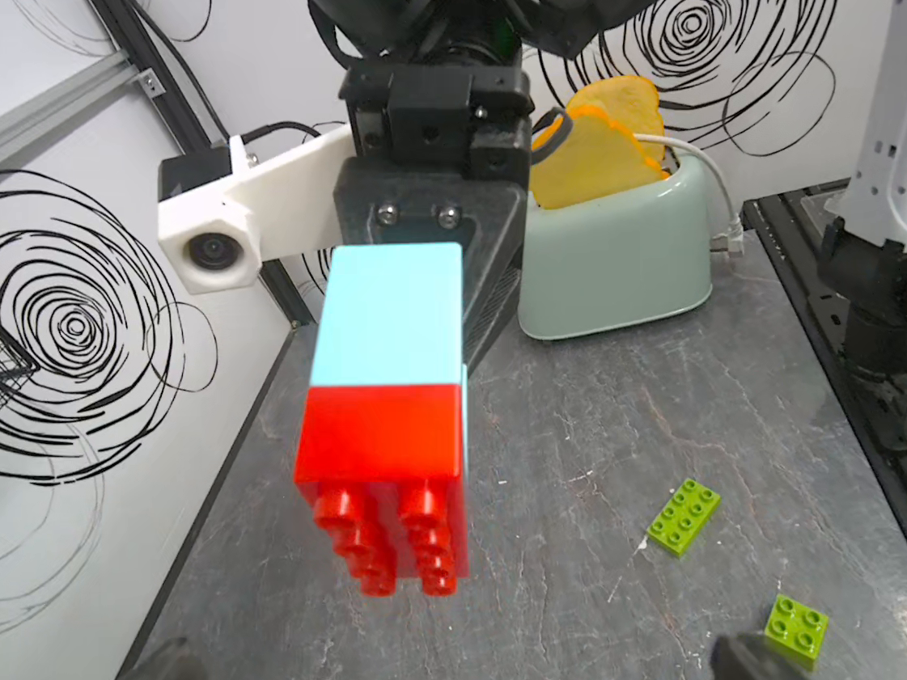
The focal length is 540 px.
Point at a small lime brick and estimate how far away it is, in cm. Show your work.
Pixel: (680, 522)
Endpoints: (662, 546), (706, 487)
Apparent span = sqrt((706 - 662)**2 + (546 - 487)**2) = 74 px
Physical span ~ 6.4 cm
Depth = focal length * physical span / apparent span = 540 * 6.4 / 74 = 46.7 cm
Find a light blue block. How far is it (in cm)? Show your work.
Pixel: (388, 340)
Endpoints: (322, 314), (461, 314)
Apparent span = 461 - 322 = 139 px
Physical span ~ 3.1 cm
Depth = focal length * physical span / apparent span = 540 * 3.1 / 139 = 12.0 cm
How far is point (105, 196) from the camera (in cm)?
68.1
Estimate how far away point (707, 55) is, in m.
0.647
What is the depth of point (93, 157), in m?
0.671
